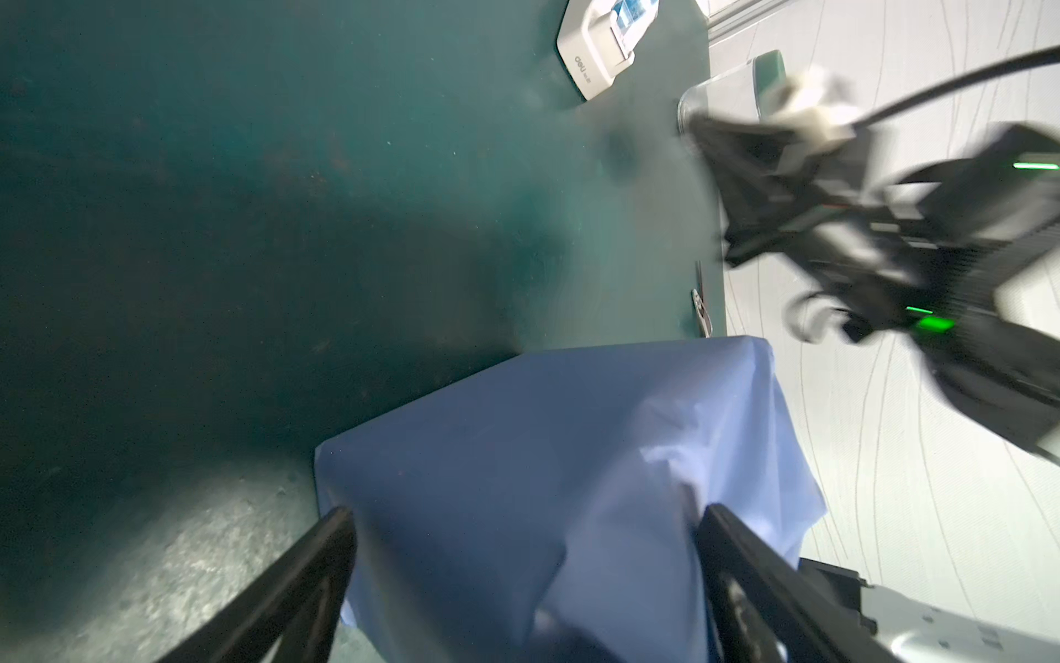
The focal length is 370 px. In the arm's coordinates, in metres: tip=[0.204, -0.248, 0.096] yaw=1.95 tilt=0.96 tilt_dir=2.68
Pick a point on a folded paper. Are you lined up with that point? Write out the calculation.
Folded paper: pixel (545, 448)
Spot straight below the gripper: (520, 534)
Offset right in the image ≈ 0.012 m
Offset up in the image ≈ 0.018 m
Image right, in the arm's axes = (cos(yaw), sin(yaw)) = (cos(1.95), sin(1.95)) = (-0.370, 0.929)
Image up, in the arm's axes = (-sin(yaw), cos(yaw)) = (-0.929, -0.370)
Move = offset right × image right + offset up × image up = 0.012 × (-0.370, 0.929) + 0.018 × (-0.929, -0.370) = (-0.021, 0.004) m
New position = tip + move = (0.204, -0.248) + (-0.021, 0.004) = (0.183, -0.244) m
Length of the move = √((-0.021)² + 0.004²) = 0.021 m
Lined up (within 0.02 m)? 0.021 ≥ 0.02, so no
